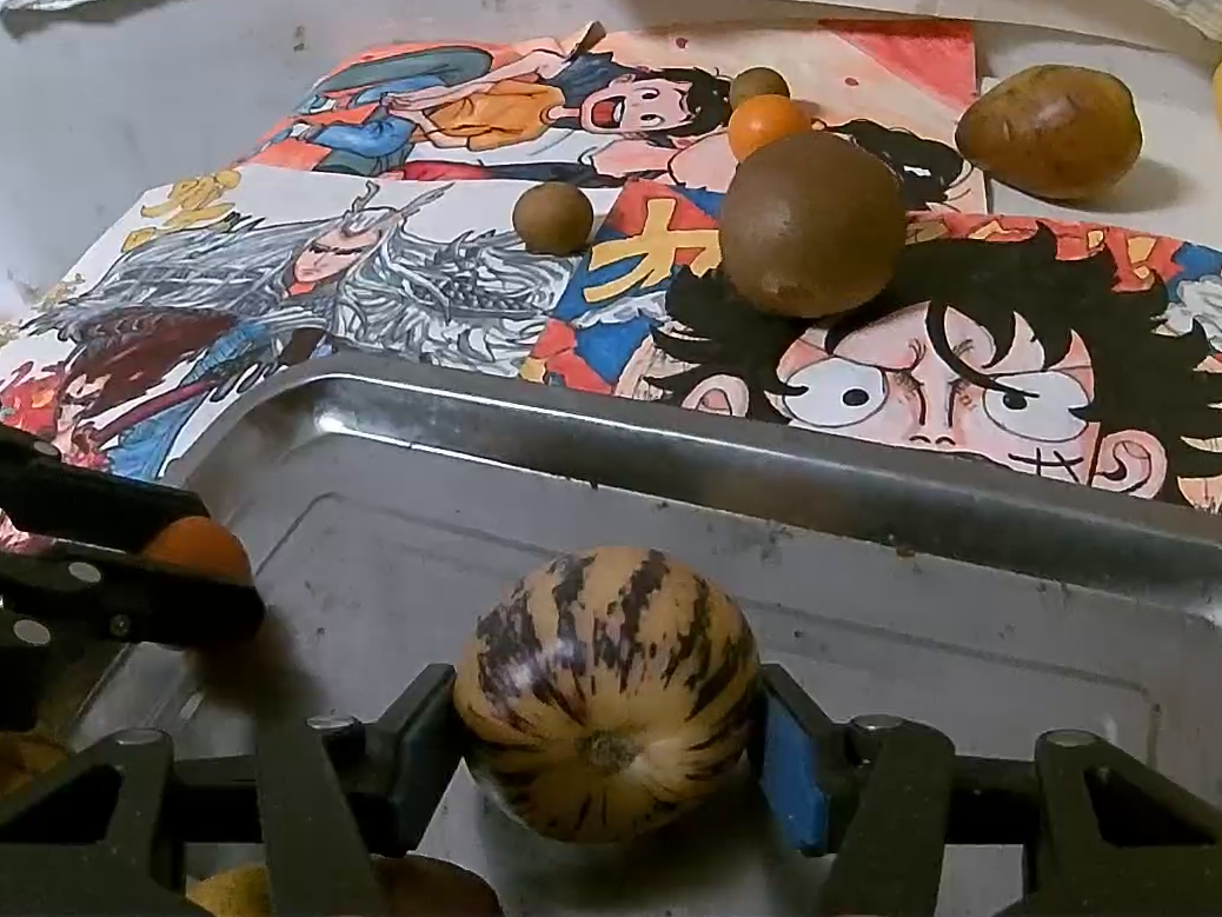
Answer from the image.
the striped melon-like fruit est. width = 48 millimeters
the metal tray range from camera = 203 millimeters
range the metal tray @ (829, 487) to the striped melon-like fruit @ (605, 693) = 101 millimeters
